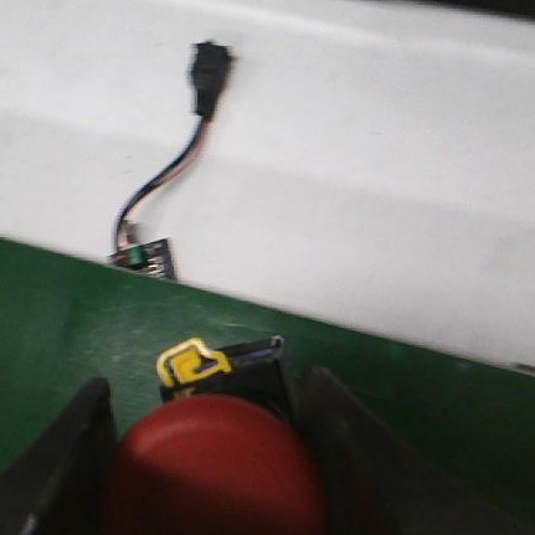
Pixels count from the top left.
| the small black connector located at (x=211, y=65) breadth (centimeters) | 1.8 |
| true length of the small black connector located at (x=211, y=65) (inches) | 1.4 |
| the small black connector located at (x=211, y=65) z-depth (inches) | 12.5 |
